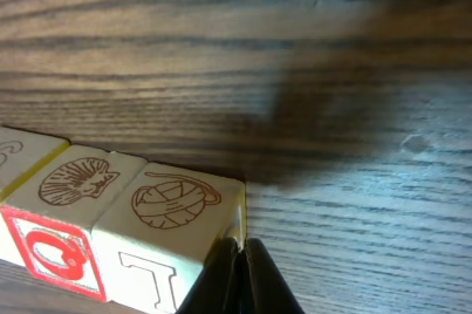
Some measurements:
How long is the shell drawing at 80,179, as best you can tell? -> Approximately 2.2 centimetres
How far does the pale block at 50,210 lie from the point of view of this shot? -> Approximately 10.0 centimetres
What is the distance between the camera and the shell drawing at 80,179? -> Approximately 11.0 centimetres
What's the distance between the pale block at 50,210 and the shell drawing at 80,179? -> Approximately 1.2 centimetres
